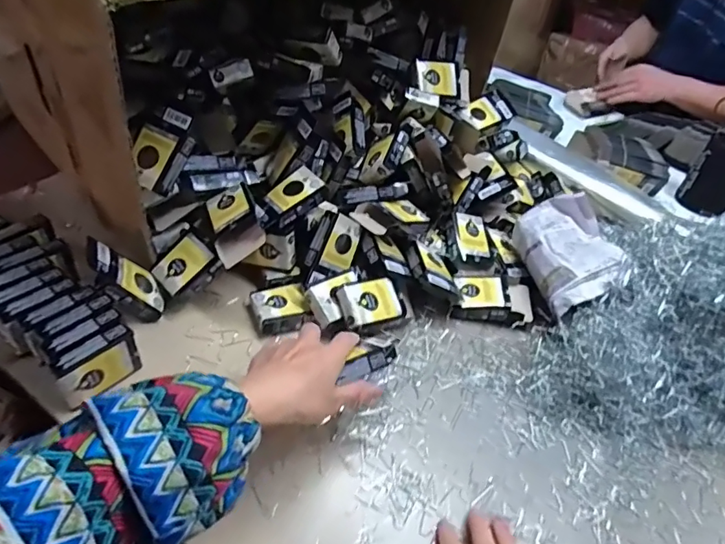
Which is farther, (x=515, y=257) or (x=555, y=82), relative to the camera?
(x=555, y=82)

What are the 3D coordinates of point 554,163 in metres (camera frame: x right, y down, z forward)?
(0.314, -0.177, 0.824)

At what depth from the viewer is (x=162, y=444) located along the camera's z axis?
0.967 ft

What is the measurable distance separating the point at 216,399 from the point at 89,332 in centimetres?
21.8

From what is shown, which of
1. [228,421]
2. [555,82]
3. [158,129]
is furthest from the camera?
[555,82]

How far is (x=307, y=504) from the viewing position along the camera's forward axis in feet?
1.40

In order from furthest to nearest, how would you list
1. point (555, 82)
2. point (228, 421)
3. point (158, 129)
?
point (555, 82)
point (158, 129)
point (228, 421)

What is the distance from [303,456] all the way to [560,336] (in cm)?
30.7

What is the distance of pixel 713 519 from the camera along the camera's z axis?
470 mm

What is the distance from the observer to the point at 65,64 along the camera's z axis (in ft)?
1.72

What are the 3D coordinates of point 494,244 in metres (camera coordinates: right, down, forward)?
(0.179, -0.038, 0.681)

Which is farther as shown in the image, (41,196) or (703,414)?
(41,196)

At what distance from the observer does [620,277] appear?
0.57m

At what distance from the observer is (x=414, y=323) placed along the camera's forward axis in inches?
23.17

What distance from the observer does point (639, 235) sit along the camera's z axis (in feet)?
2.01

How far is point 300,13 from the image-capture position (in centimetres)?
63.8

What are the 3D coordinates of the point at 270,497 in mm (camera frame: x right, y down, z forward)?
(-79, 194, 422)

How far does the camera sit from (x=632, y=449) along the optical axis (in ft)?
1.67

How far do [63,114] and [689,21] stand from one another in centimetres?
133.3

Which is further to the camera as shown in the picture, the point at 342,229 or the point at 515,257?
the point at 515,257

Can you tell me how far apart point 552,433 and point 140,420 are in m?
0.40

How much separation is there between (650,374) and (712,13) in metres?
1.05

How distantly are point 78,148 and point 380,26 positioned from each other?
0.43 metres
